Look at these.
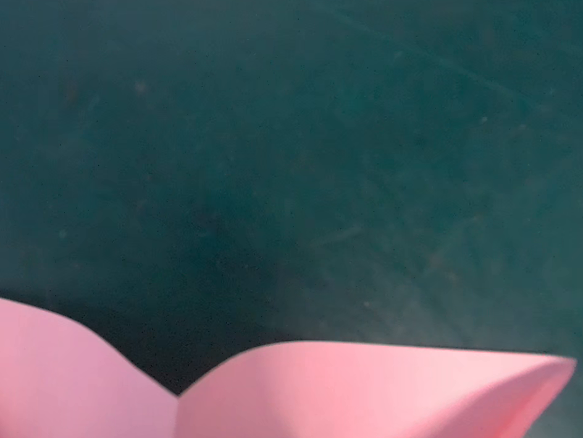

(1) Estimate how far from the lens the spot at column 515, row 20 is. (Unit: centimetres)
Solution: 10.0cm
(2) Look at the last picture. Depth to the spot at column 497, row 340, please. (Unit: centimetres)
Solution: 10.2cm
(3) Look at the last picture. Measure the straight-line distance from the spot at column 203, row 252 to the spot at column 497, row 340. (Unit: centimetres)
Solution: 6.4cm
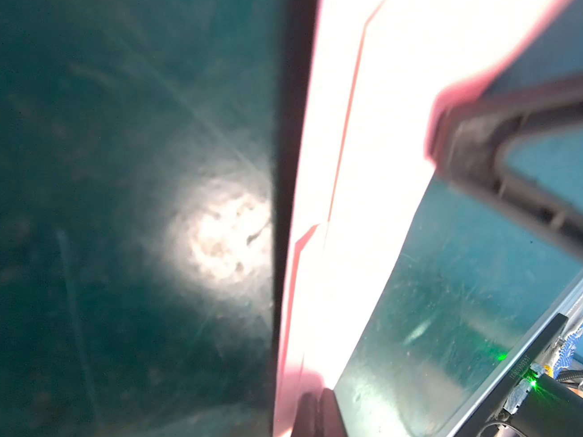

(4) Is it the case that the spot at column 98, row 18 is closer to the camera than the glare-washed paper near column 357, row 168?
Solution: Yes
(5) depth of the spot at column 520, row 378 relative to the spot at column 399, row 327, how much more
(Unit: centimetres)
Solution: 15.6cm
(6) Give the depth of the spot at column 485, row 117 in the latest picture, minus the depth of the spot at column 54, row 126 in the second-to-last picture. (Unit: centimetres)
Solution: -2.1cm
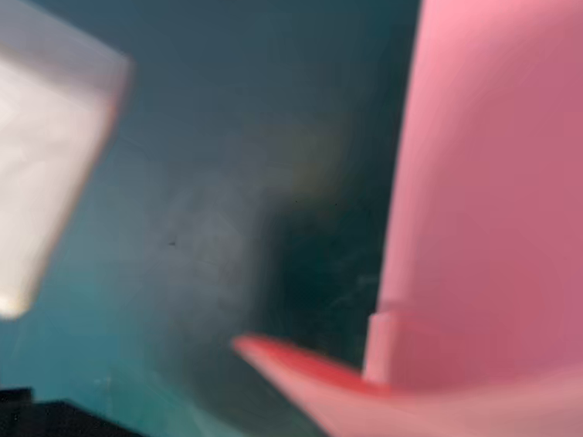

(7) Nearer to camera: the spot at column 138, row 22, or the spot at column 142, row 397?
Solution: The spot at column 138, row 22
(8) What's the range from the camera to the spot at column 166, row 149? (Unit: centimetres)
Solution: 13.9cm
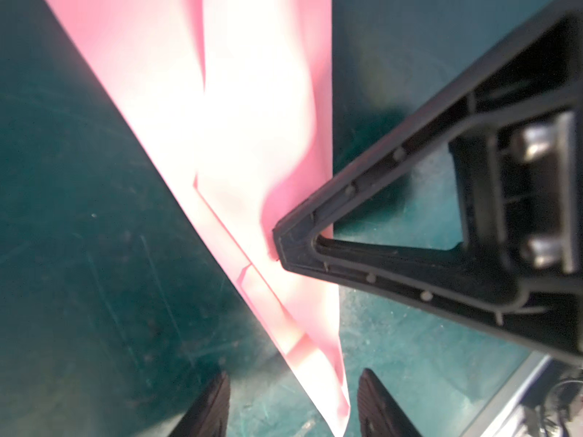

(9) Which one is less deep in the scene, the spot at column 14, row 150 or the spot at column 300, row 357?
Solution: The spot at column 14, row 150
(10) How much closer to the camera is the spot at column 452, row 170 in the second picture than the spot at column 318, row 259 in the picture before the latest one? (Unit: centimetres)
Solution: 3.6cm
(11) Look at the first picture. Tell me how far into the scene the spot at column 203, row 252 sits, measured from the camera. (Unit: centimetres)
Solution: 9.2cm
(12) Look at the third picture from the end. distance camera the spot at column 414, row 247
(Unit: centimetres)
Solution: 9.7cm
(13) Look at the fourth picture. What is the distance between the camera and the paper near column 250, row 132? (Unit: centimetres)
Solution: 8.4cm
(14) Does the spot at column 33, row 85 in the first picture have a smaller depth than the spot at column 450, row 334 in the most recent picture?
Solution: Yes
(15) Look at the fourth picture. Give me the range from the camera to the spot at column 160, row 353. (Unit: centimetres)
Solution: 8.4cm
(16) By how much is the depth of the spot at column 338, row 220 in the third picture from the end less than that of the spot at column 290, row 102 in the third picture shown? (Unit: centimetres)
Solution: 3.3cm
